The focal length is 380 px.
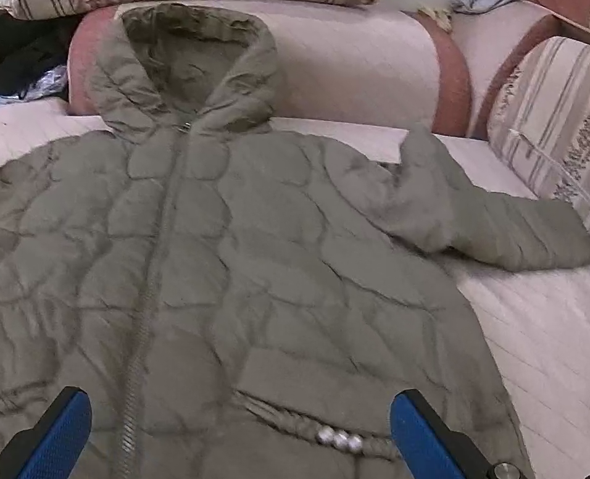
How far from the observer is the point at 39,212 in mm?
334

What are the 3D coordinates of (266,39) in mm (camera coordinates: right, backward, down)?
(-33, -524, -307)

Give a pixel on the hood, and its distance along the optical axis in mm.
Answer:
[186, 61], 558 mm

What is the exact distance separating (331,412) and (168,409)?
0.328 ft

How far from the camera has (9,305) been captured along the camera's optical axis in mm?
236

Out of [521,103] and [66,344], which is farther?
[521,103]

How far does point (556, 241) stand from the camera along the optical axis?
45.9cm

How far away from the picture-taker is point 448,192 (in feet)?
1.246

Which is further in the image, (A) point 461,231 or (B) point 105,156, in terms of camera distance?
(B) point 105,156

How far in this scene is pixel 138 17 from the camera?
0.475 m

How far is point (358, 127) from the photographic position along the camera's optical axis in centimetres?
69.6

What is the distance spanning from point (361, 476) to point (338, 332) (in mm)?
105

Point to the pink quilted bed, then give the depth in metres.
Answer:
(550,326), 0.360 metres

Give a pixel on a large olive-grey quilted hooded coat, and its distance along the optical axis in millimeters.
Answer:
(199, 252), 324 millimeters

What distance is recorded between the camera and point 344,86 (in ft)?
2.228

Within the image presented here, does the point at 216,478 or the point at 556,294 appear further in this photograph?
the point at 556,294

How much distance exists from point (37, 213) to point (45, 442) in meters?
0.347

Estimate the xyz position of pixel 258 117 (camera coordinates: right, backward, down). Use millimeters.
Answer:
(-48, -521, -174)

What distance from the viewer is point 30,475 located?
0.183 feet

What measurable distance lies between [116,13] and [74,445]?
76.3 centimetres
